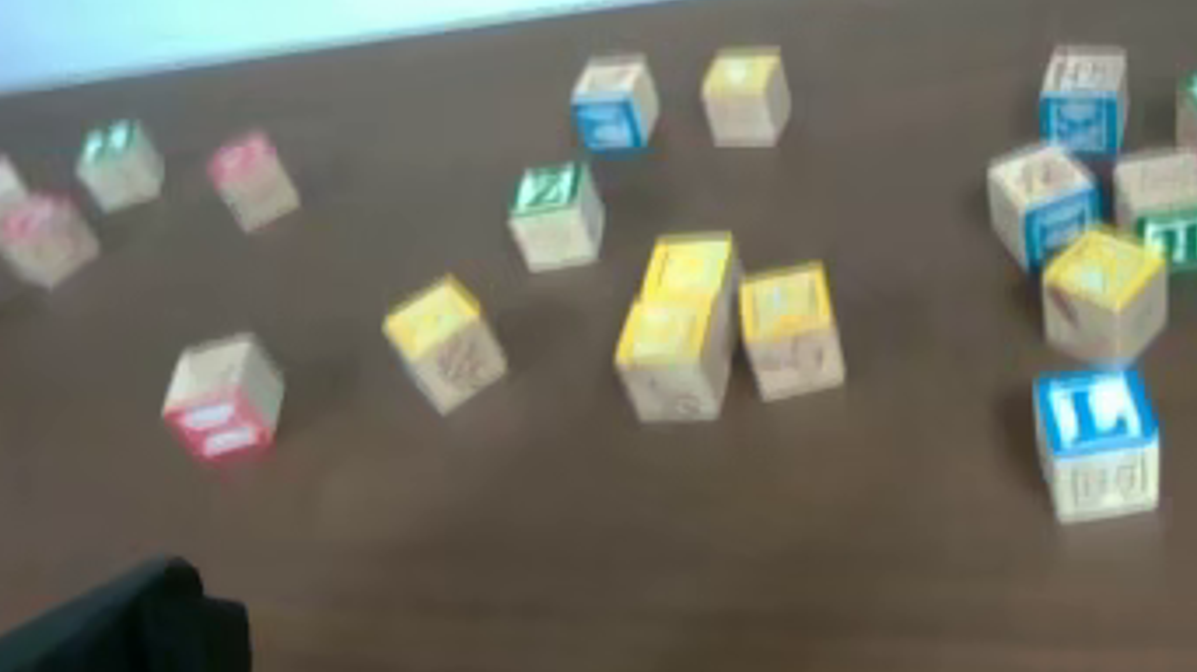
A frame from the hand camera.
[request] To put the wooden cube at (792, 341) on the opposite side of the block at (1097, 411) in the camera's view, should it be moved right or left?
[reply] right
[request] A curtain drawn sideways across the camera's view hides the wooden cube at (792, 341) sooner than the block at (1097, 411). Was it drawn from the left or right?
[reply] left
